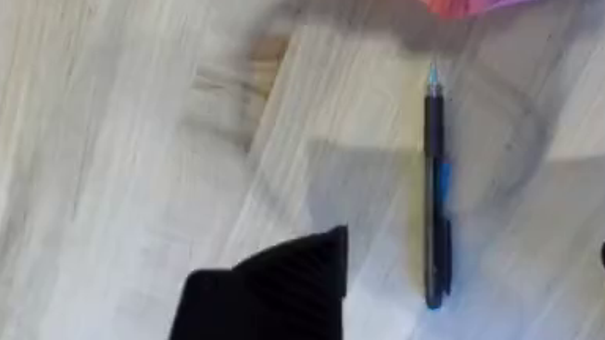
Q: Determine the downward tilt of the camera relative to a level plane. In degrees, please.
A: 74 degrees.
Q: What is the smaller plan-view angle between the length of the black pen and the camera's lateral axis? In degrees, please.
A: 87 degrees.
